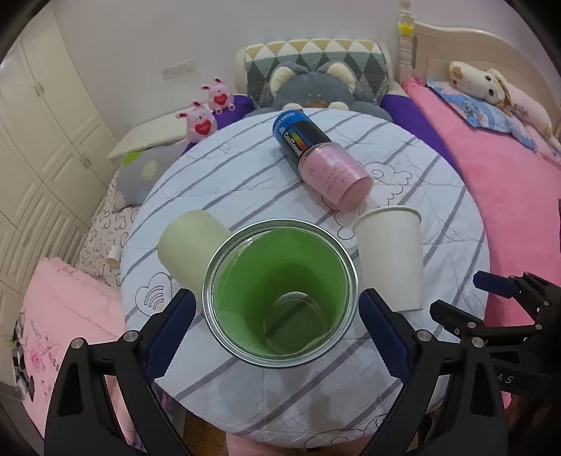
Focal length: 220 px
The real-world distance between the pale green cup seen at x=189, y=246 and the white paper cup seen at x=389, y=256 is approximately seventeen centimetres.
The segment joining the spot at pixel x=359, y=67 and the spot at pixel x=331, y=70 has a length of sixteen centimetres.
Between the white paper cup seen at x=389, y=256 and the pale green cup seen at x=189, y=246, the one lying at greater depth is the pale green cup.
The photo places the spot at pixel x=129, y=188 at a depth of ninety-seven centimetres.
